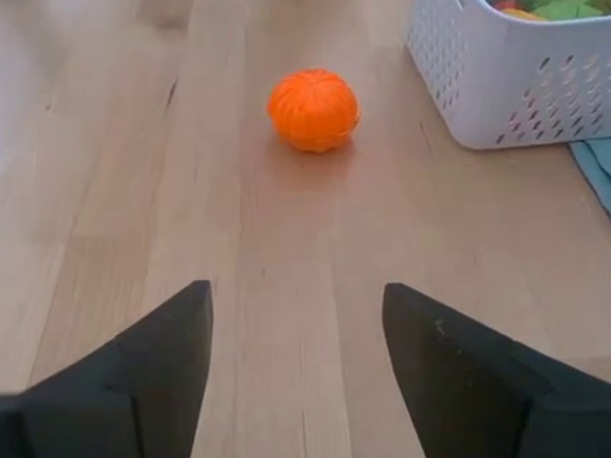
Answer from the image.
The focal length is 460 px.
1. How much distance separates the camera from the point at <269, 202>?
257 mm
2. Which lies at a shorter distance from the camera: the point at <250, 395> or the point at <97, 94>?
the point at <250, 395>
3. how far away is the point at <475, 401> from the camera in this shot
73 mm
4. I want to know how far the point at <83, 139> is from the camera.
286 mm
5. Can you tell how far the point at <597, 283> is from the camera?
233 mm
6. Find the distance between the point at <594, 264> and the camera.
239 mm
